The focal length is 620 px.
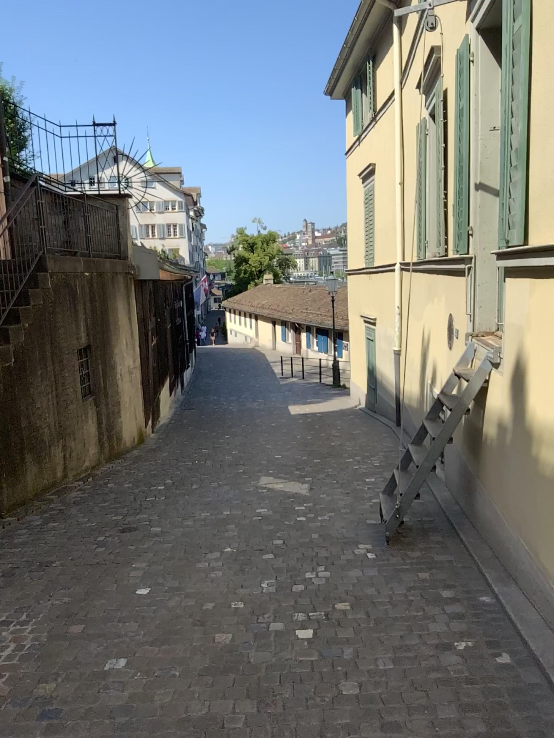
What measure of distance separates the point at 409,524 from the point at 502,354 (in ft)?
5.55

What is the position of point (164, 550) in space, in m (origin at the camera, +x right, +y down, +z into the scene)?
(-0.85, 1.37, 4.60)

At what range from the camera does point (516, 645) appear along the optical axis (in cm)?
289

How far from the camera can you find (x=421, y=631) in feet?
10.1

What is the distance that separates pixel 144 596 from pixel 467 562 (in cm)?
206

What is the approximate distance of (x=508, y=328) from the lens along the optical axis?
3.74 meters

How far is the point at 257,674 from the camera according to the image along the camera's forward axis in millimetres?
2771

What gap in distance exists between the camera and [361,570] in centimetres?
397

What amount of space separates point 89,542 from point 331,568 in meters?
2.08

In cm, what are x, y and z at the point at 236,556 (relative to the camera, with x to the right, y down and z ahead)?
(-30, 135, 438)

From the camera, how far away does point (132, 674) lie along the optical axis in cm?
283

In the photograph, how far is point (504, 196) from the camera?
353cm

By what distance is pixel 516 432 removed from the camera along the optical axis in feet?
11.5

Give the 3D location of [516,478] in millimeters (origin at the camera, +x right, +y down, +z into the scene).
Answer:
(1363, 640, 3521)

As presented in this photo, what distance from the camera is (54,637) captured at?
3291 millimetres

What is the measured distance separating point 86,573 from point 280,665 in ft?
6.36
